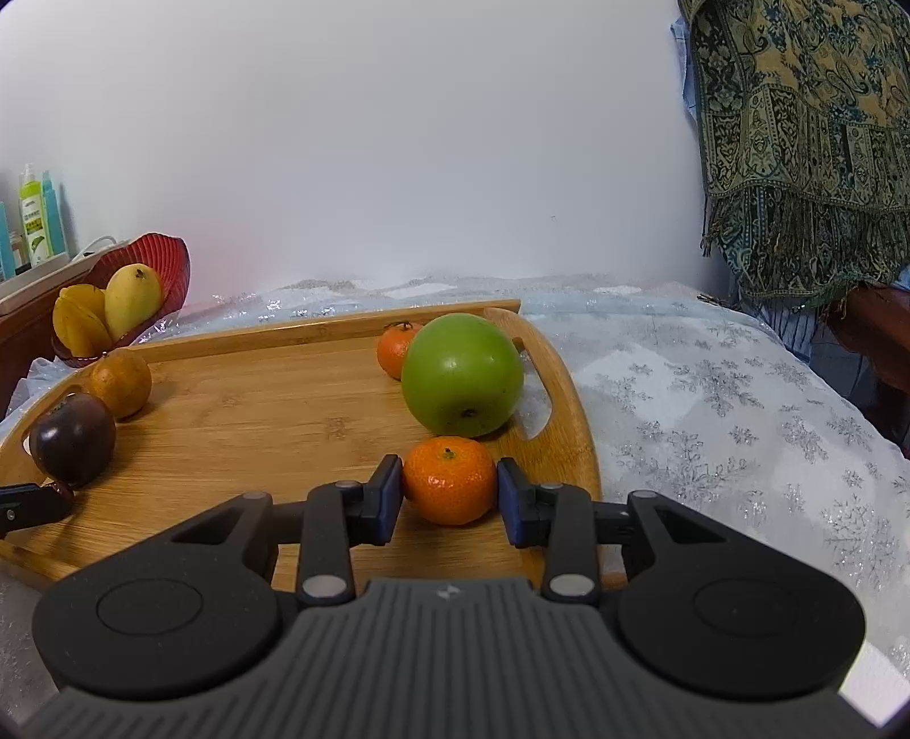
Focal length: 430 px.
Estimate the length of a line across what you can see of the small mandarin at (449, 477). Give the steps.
Physical span ≈ 3.1 cm
Edge pixels: (449, 436), (449, 526)
Span in pixels = 526 - 436 = 90 px
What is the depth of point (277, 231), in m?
0.573
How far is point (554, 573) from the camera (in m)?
0.061
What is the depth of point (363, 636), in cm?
4.6
